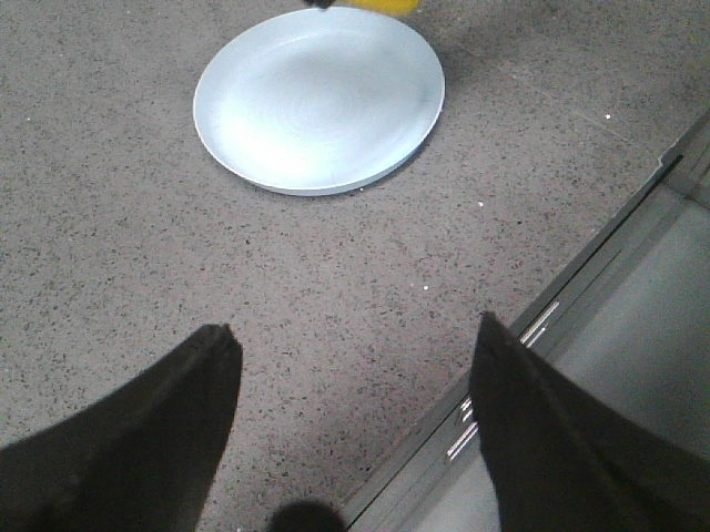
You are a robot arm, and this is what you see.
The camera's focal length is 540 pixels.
> Tell me the distance from the camera to the spot at [518, 492]. Answer in mm.
93
> Tell me the distance from the camera to the spot at [195, 392]. Answer in mm.
95
> Tell me the distance from the camera to the spot at [120, 279]. Answer in mm.
352
